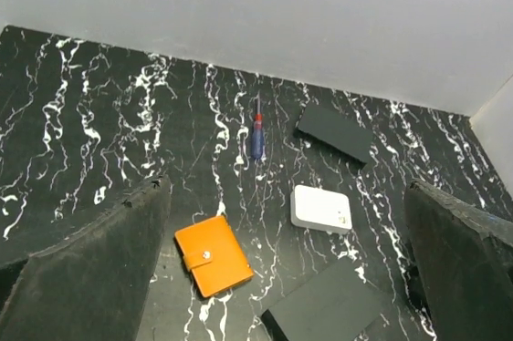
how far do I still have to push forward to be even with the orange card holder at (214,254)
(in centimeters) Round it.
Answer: 15 centimeters
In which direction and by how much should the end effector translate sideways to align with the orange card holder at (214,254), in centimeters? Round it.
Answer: Left by 11 centimeters
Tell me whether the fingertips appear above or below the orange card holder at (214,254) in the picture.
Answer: Above
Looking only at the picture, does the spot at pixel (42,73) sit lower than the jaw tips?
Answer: No
